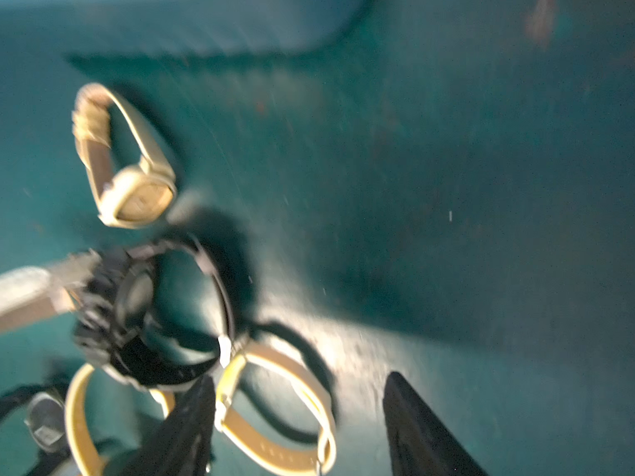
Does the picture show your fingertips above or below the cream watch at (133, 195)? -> below
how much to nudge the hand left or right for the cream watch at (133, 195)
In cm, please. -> 8.3 centimeters left
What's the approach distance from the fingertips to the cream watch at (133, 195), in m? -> about 0.077 meters
